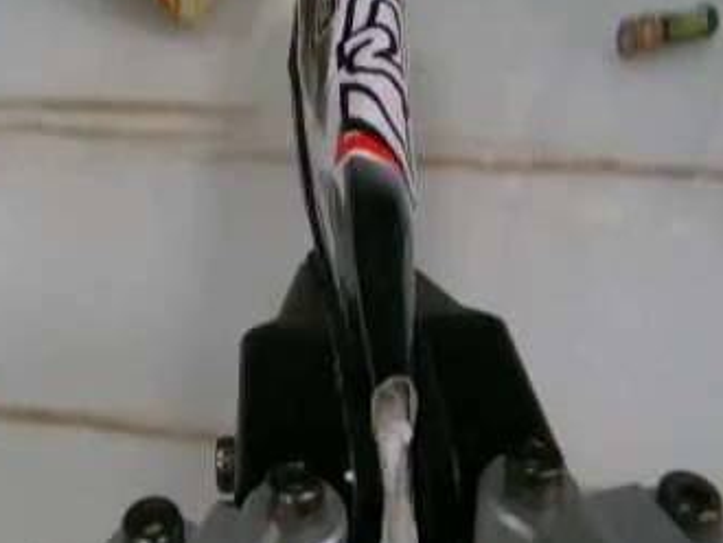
(1) Looking at this photo, is the spot at pixel x=132, y=198 farther from the camera than the spot at pixel x=18, y=42?
Solution: no
(2) In three-dimensional space, how far apart are the spot at pixel x=590, y=403 and the spot at pixel x=441, y=460 (cm)?
Solution: 7.7
(3) Give the depth of the spot at pixel x=441, y=460 relative to the camera. Report lengths in cm.
Solution: 10.0
(4) Camera-to-spot at pixel x=590, y=403 range (cm)?
Solution: 16.5
(5) From where the camera is, is the spot at pixel x=12, y=511 the more distant one compared to the spot at pixel x=281, y=189?
Solution: no
